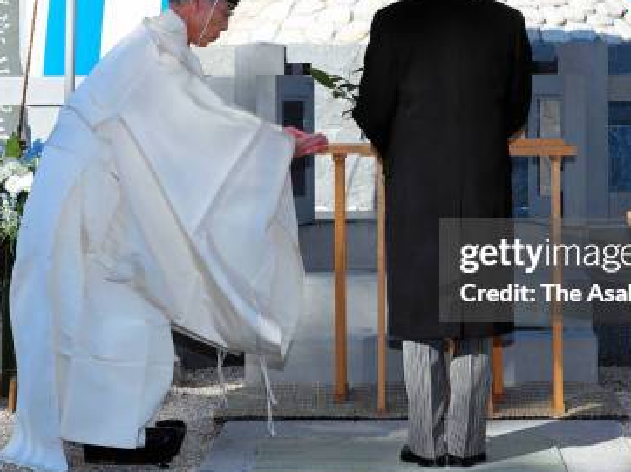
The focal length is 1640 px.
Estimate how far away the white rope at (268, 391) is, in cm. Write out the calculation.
Opposite edges: (264, 358), (273, 436)
True size: about 27.6 cm
Apparent size = sqrt((273 - 264)^2 + (436 - 358)^2) = 79 px
Depth = focal length * true size / apparent size = 1640 * 27.6 / 79 = 573.0 cm
